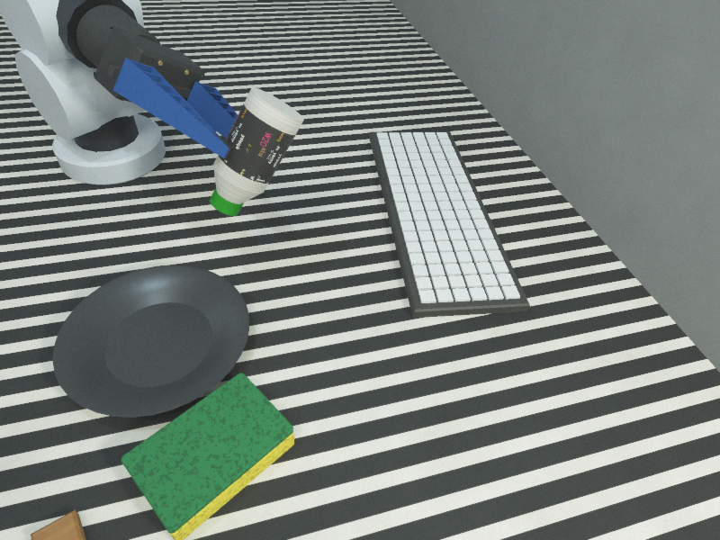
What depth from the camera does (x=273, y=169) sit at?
451 mm

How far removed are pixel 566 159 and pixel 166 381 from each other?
57.9cm

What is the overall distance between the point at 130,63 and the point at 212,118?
92 mm

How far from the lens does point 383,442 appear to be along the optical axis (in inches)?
16.69

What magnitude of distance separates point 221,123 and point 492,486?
430 millimetres

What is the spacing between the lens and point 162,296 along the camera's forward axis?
1.676ft

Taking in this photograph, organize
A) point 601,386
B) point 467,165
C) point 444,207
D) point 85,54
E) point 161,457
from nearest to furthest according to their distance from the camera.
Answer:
1. point 161,457
2. point 601,386
3. point 85,54
4. point 444,207
5. point 467,165

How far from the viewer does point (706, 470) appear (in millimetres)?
425

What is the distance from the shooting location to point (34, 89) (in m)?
0.581

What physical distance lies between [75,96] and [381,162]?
387mm

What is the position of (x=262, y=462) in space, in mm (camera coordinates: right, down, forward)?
(-78, 154, 386)

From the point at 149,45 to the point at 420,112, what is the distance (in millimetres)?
475

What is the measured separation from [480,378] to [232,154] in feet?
1.036

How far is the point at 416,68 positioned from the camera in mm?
952

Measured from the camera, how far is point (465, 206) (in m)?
0.634

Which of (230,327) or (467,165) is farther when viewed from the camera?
(467,165)

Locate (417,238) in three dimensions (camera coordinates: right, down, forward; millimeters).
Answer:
(69, -39, 585)

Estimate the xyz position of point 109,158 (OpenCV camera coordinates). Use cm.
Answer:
(-32.4, -14.4, 62.5)

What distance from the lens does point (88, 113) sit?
1.892 ft

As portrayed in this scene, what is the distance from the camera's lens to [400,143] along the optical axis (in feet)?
2.392

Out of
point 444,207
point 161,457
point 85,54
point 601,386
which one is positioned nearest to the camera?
point 161,457

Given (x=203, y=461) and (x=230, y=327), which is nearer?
(x=203, y=461)

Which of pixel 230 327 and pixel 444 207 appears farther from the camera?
pixel 444 207
